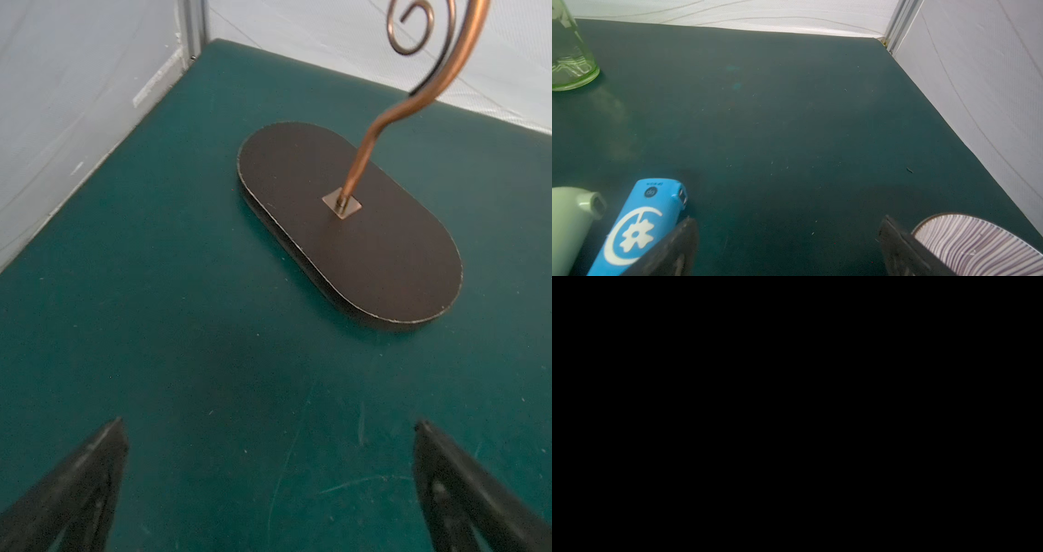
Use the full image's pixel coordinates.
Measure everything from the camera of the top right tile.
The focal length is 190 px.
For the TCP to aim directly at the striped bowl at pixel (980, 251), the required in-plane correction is 5.0 inches right and 1.5 inches down.
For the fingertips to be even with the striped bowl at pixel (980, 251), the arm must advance 0.5 inches.
